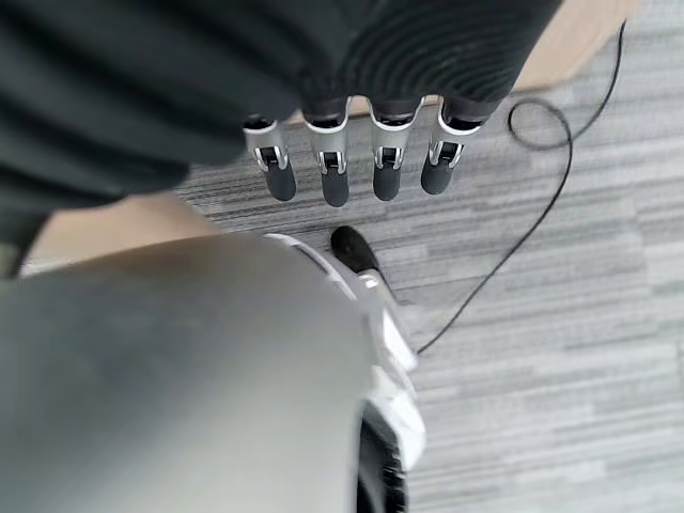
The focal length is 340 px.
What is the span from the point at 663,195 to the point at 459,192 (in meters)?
0.37

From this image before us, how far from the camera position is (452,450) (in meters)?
0.62

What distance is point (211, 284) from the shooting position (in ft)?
0.41

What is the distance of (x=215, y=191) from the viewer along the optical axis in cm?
66.1

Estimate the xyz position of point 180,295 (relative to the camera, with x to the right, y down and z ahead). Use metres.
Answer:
(-0.049, 0.007, 0.116)

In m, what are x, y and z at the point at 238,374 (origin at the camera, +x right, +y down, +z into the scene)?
(-0.027, 0.032, 0.106)

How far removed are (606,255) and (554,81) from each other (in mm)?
326

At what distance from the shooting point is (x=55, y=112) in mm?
68

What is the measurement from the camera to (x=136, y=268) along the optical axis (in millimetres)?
117

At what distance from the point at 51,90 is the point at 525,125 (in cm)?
75.4

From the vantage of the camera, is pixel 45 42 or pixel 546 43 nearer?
pixel 45 42

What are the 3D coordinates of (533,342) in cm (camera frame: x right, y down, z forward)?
(38.3, 12.6, 62.1)

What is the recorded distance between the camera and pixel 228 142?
89mm

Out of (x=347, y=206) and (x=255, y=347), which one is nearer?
(x=255, y=347)

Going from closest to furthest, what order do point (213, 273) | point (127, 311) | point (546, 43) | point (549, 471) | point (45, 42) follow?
point (45, 42) → point (127, 311) → point (213, 273) → point (546, 43) → point (549, 471)

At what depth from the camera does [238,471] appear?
0.09m

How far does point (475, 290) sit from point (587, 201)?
26.2 centimetres

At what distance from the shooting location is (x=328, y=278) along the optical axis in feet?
0.60

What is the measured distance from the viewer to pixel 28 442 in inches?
2.89

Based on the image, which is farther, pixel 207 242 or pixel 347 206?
pixel 347 206

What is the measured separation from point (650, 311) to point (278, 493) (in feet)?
2.61

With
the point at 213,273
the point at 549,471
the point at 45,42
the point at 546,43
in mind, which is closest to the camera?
the point at 45,42
